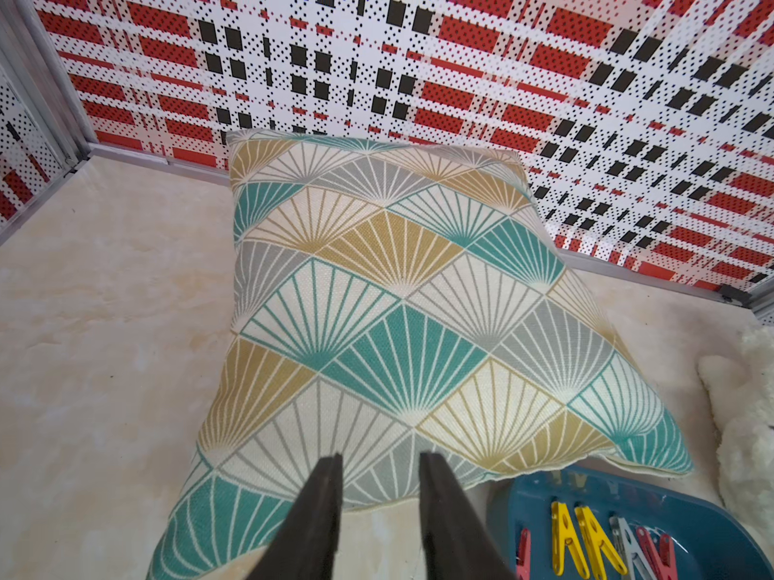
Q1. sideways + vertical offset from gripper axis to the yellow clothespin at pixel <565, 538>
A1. The gripper should go 7.1 inches to the right and 10.1 inches down.

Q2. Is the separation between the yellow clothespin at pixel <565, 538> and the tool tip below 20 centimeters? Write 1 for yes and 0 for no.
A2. 0

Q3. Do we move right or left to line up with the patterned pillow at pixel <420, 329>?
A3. Right, that's it.

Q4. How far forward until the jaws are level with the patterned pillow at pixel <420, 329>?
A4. Still 5.2 inches.

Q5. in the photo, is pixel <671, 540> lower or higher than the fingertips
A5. In the photo, pixel <671, 540> appears lower than the fingertips.

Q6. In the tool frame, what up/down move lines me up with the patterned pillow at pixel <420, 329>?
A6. The TCP, moving up or down in the gripper's own frame to center on the patterned pillow at pixel <420, 329>, needs to go 1.7 inches down.

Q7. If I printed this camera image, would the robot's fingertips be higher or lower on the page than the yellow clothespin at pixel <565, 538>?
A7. In the camera image, the robot's fingertips appear higher than the yellow clothespin at pixel <565, 538>.

